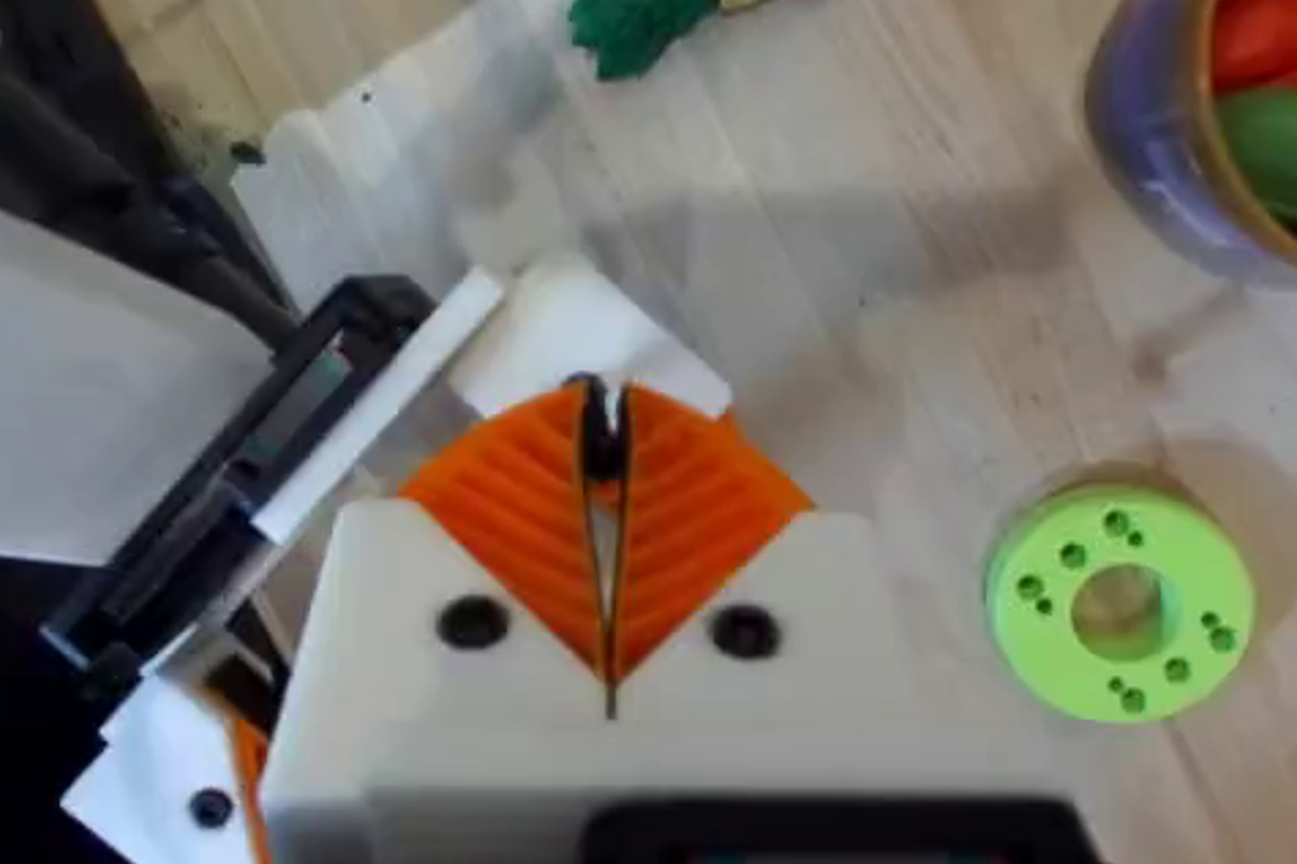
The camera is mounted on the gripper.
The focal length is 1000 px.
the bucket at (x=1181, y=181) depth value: 29.1 centimeters
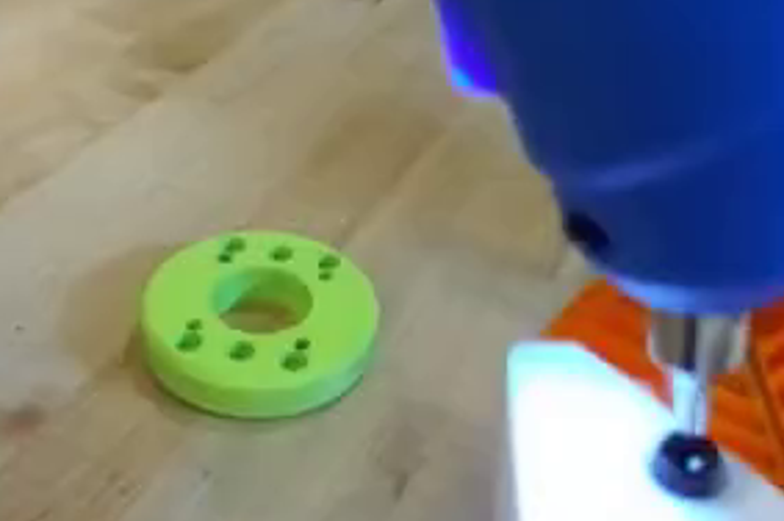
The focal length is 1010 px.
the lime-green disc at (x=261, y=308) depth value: 40.5 centimeters
